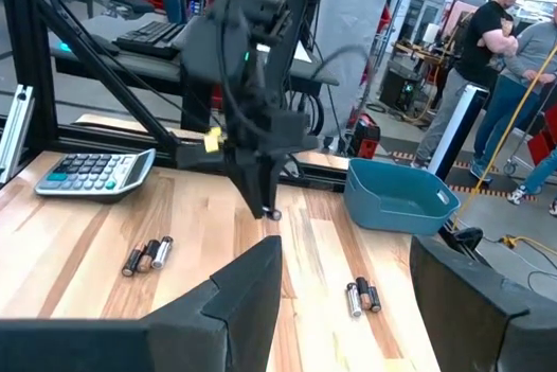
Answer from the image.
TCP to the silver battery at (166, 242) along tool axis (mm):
304
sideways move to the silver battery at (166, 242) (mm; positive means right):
-205
